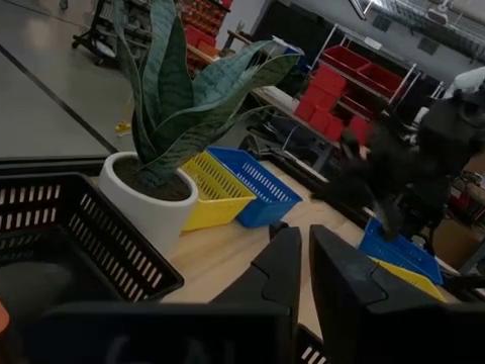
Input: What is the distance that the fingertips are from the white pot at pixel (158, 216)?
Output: 21.9cm
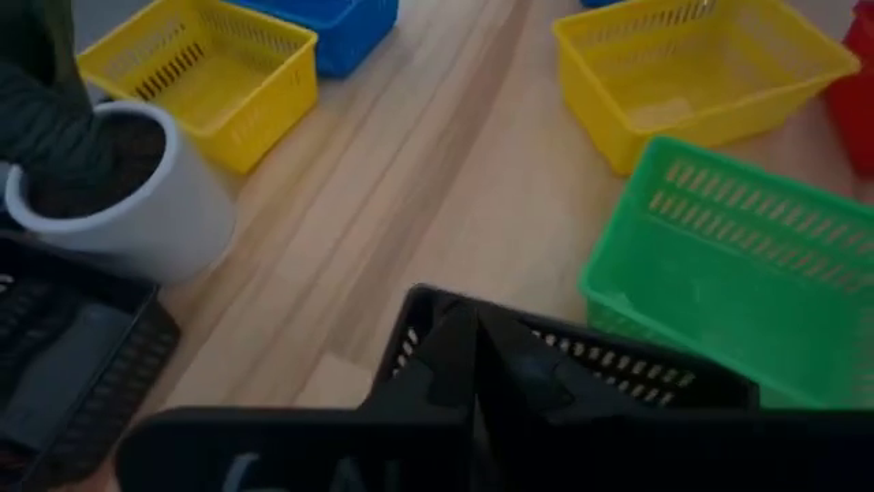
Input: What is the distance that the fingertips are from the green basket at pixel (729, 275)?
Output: 23.1cm
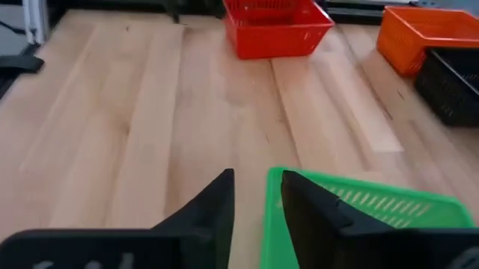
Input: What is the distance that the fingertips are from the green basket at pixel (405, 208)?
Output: 15.6cm
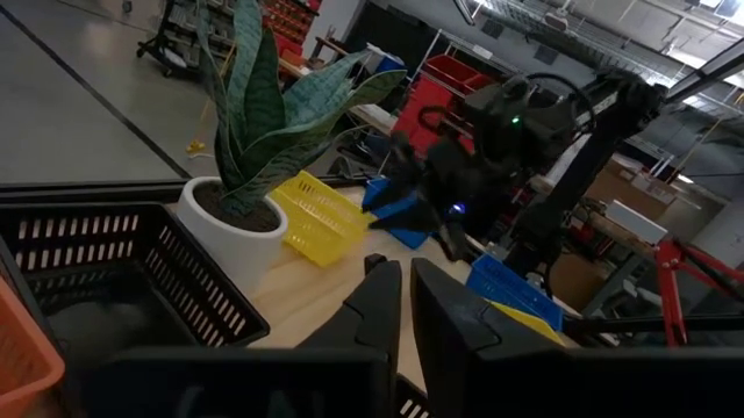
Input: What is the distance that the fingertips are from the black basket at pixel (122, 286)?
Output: 27.0cm
